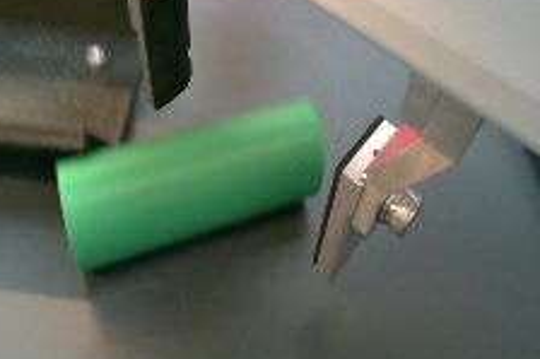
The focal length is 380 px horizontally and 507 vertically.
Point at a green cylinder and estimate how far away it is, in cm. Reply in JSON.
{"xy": [128, 201], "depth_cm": 13.2}
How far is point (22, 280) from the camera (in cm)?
14.7
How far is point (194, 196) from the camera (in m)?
0.14
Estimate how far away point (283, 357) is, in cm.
13.7
